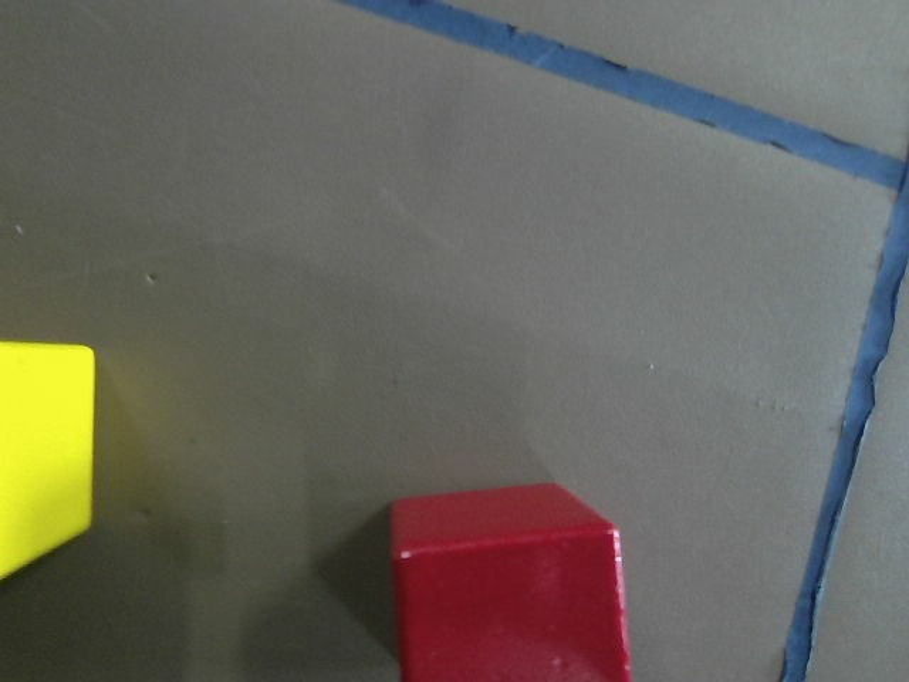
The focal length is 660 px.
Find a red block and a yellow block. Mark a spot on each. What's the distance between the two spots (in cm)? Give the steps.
Red block: at (512, 583), depth ≈ 14.2 cm
Yellow block: at (44, 453), depth ≈ 15.1 cm
Offset in the image plane ≈ 11.0 cm
Depth offset = 15.1 - 14.2 = 0.9 cm
Straight-line distance = √(offset in the image plane² + depth offset²) = √(11.0² + 0.9²) = 11.0 cm
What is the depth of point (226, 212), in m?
0.186
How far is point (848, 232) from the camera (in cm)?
20.7
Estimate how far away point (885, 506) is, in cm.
20.6
